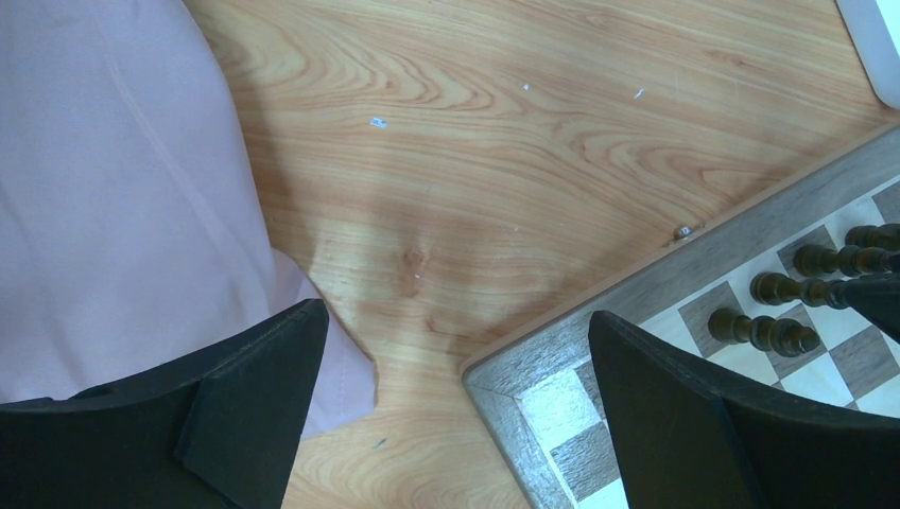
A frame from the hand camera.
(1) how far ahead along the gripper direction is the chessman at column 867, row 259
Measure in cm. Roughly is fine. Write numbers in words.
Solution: Five centimetres.
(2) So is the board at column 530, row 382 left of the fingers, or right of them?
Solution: Right.
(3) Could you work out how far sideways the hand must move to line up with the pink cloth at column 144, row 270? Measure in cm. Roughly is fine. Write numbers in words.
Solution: Left by thirteen centimetres.
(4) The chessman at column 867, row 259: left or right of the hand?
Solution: Right.
